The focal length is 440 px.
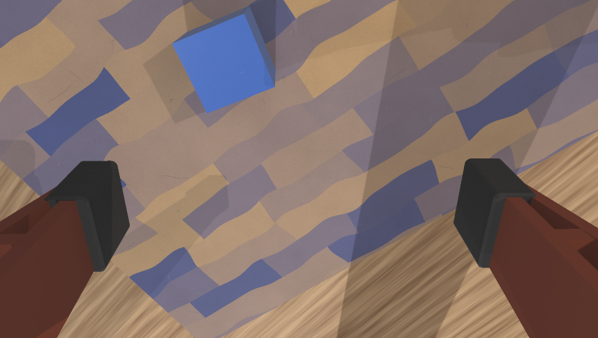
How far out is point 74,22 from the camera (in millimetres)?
189

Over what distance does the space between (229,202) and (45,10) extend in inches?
4.70

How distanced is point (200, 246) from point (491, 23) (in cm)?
18.2

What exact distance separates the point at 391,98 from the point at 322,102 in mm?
33

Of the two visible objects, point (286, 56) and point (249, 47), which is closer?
point (249, 47)

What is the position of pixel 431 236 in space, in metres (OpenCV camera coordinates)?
(0.074, 0.038, 0.245)

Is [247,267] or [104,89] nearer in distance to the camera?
[104,89]

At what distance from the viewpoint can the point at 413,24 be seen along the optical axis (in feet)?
0.637

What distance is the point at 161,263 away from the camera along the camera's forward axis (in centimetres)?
24.5

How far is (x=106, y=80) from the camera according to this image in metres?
0.200

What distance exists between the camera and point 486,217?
0.087m

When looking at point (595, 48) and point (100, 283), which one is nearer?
point (595, 48)

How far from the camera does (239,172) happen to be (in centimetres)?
22.3

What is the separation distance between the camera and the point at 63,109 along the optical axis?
20.5 centimetres

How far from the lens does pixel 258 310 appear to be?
26.3 cm

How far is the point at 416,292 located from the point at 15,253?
235 millimetres

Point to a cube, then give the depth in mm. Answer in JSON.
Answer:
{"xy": [226, 60], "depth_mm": 169}

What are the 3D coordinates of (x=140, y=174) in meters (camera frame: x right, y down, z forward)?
(-0.080, 0.003, 0.221)
